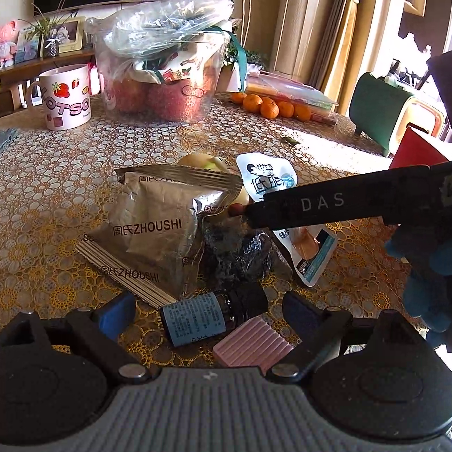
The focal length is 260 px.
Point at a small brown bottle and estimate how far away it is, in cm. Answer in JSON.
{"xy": [212, 318], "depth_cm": 13.5}
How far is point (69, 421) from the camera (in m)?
0.037
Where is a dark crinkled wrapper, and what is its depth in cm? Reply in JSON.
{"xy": [240, 254], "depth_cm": 17.1}
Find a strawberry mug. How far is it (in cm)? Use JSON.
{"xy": [66, 99], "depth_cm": 30.4}
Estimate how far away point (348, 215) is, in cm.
11.5
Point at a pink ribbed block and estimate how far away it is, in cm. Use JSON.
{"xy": [252, 348], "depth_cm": 14.1}
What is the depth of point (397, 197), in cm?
9.7
